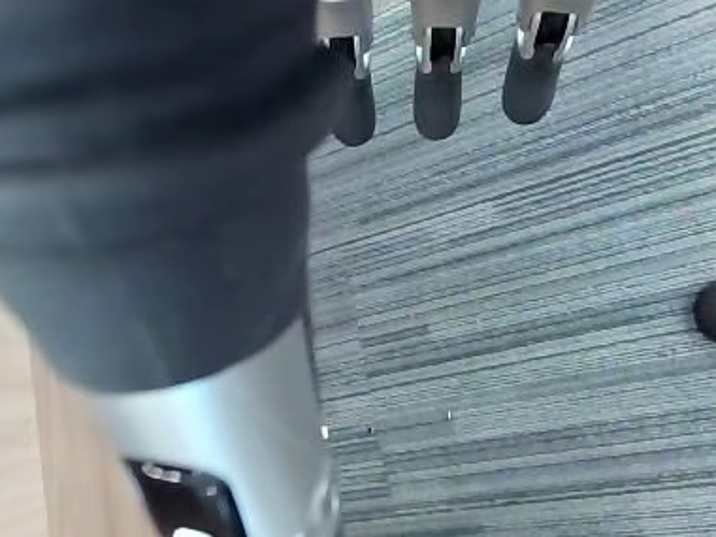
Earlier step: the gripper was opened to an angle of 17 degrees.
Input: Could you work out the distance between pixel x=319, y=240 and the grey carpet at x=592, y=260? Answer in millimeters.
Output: 316 mm
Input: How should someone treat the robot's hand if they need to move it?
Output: Gently, without forcing the fingers
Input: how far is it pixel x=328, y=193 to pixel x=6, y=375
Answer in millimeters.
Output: 498 mm
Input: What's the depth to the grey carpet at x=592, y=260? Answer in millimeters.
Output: 569 mm
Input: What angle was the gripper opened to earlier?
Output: 17 degrees
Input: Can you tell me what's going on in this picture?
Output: A robotic hand with dark-tipped, silvery fingers is seen up close above a striped grey carpet, with a strip of light wood-coloured surface at the lower left.
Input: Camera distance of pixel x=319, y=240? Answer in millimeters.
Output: 708 mm
